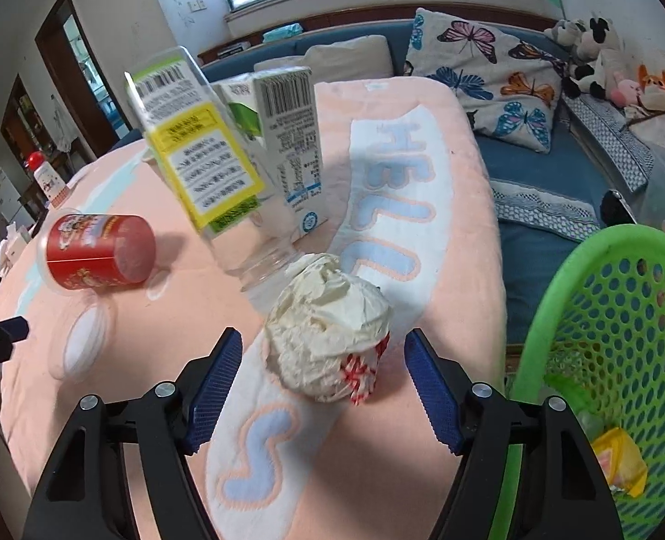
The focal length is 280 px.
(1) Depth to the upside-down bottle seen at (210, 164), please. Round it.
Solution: approx. 12cm
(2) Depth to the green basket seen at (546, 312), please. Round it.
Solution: approx. 11cm
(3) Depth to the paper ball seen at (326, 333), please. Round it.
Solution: approx. 9cm
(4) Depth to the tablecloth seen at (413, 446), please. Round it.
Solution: approx. 10cm
